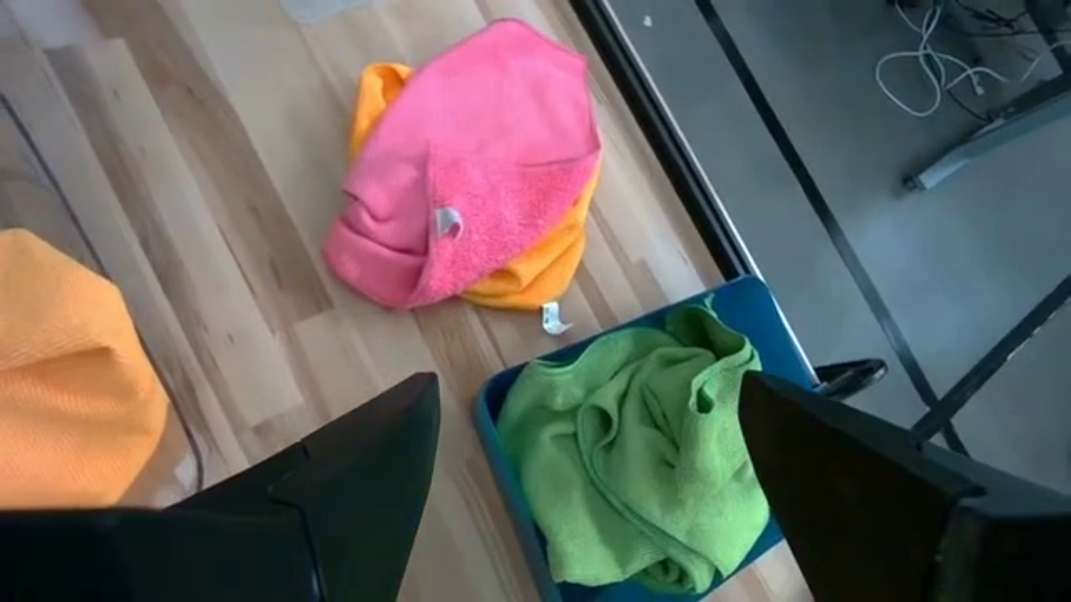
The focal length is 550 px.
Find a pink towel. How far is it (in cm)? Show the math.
Location: (471, 173)
Edge pixels: (385, 113), (548, 230)
Size in the image = sqrt((548 - 385)**2 + (230 - 113)**2) = 201 px
Physical size ~ 14.3 cm
Distance = focal length * physical size / size in the image = 550 * 14.3 / 201 = 39.1 cm
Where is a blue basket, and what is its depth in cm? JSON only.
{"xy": [742, 300], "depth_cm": 43.4}
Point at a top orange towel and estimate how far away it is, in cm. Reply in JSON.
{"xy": [529, 281], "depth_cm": 41.3}
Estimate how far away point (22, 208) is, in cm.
32.5
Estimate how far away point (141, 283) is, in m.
0.34
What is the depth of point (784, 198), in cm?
179.2
